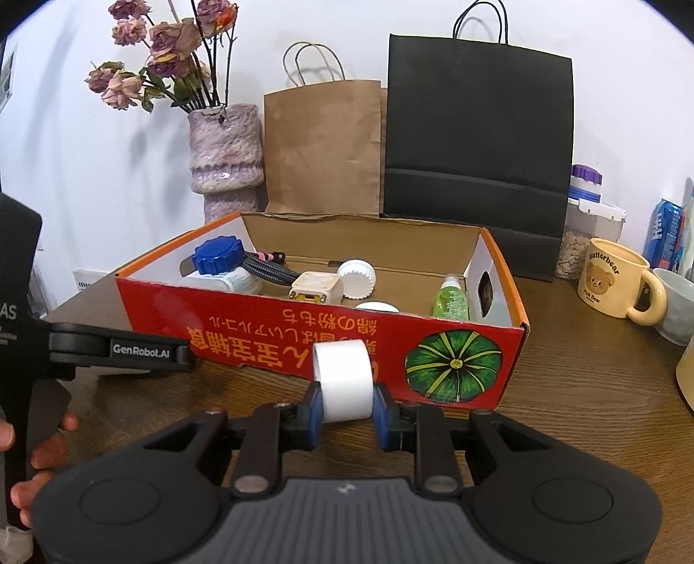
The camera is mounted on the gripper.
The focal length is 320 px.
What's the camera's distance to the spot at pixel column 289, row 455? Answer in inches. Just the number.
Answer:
6.9
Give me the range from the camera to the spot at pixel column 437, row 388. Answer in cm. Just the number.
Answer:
19.9
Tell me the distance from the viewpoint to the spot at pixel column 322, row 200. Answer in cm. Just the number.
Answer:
48.1
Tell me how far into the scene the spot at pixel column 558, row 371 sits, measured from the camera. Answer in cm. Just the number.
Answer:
23.5
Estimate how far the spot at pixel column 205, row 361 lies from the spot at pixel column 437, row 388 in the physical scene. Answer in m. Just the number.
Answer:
0.184
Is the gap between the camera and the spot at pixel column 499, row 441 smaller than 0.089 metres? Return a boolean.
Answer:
true
